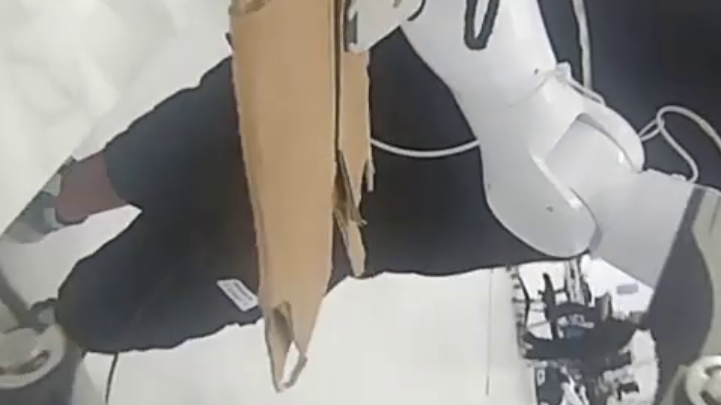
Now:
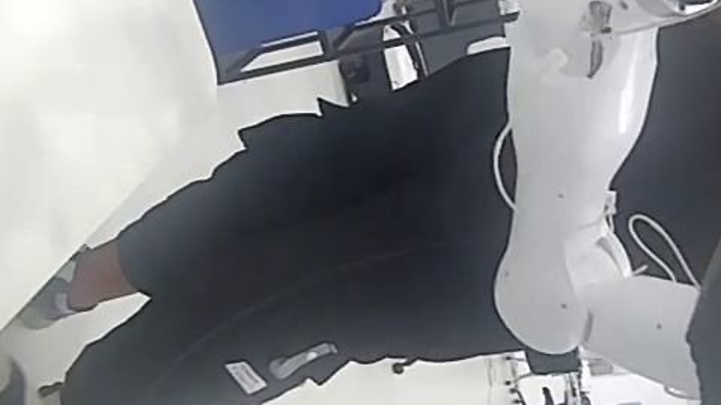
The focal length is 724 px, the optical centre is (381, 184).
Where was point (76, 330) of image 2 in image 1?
[67, 244]
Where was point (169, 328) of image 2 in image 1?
[160, 243]
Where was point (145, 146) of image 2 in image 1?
[102, 76]
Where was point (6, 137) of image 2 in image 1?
out of view
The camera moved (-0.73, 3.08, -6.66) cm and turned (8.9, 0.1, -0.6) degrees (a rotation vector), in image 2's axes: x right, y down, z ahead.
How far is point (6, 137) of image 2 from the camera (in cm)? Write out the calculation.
Match in image 1: out of view, so can't triangulate
Estimated depth: about 42.0 cm
